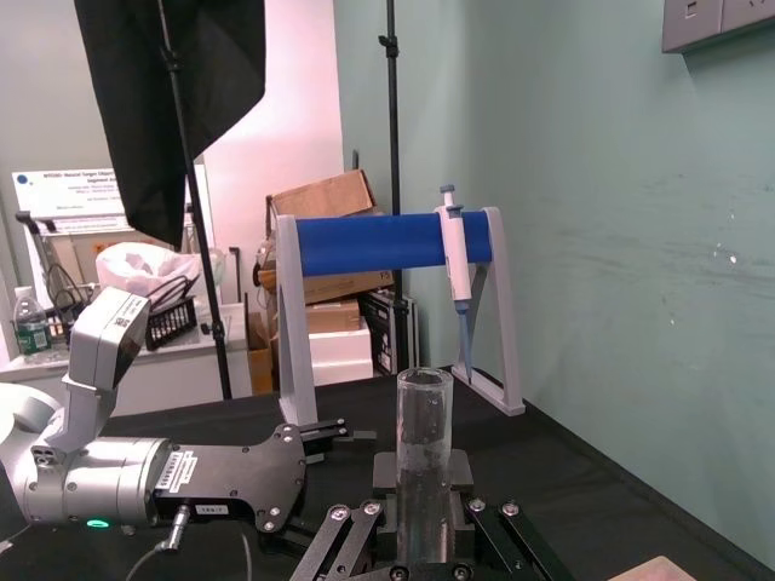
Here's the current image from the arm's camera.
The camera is 321 mm above the work surface.
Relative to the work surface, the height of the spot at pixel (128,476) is 139 mm.
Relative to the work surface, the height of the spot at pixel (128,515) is 115 mm.
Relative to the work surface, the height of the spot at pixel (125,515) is 115 mm.
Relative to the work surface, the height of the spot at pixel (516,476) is 0 mm.
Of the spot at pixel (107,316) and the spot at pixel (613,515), the spot at pixel (107,316) is higher.
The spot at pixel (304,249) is 239 mm above the work surface.
